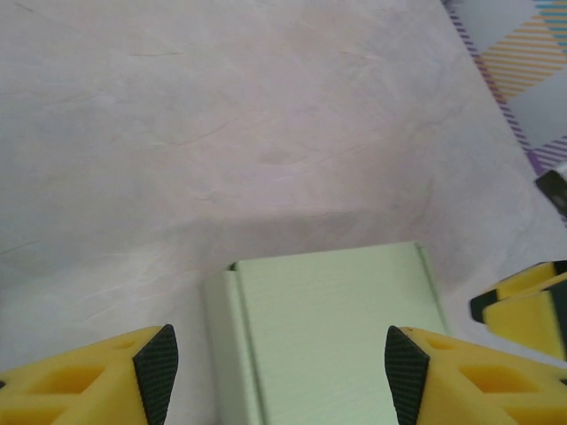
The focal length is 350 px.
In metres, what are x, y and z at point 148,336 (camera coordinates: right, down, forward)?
(-0.032, 0.030, 0.084)

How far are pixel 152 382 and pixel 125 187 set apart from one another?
0.143 meters

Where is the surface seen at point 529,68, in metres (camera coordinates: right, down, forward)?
(0.379, -0.219, 0.520)

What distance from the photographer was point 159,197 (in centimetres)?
20.7

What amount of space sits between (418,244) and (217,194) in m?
0.146

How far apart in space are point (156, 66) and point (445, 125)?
32.4 cm

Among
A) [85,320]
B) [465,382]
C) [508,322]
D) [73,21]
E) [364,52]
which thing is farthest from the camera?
[364,52]

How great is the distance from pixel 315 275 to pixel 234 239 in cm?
5.9

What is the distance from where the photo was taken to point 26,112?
185mm

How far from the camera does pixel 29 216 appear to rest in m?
0.171

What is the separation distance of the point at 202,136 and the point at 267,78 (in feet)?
0.288

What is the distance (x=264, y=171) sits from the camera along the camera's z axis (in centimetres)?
25.2

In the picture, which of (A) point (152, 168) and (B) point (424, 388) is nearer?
(B) point (424, 388)

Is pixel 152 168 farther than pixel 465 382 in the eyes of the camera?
Yes

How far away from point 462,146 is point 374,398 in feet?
1.074

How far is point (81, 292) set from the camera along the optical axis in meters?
0.171

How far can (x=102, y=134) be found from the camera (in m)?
0.202

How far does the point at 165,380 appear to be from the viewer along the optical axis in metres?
0.087

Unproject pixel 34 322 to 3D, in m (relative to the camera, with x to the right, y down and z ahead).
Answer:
(-0.112, 0.050, 0.158)

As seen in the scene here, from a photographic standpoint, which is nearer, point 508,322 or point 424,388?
point 424,388

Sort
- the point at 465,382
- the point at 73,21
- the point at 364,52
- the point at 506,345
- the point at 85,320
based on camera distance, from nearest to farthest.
the point at 465,382
the point at 85,320
the point at 73,21
the point at 506,345
the point at 364,52

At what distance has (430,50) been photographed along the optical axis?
448mm

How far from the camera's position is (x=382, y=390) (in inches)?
7.50
